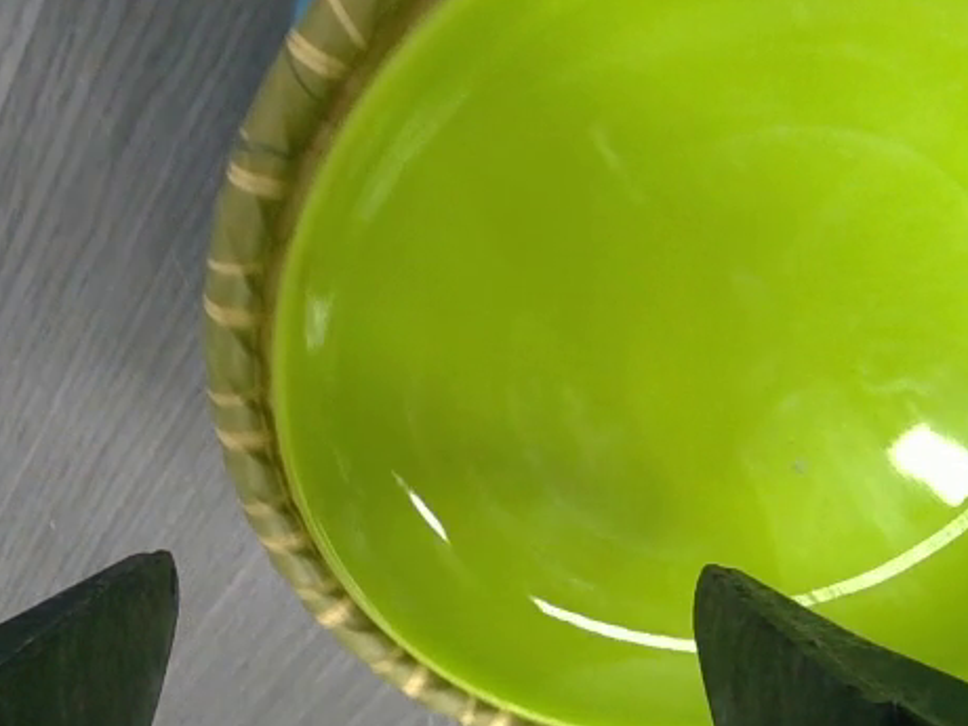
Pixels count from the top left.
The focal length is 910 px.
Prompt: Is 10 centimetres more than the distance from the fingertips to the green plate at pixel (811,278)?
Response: Yep.

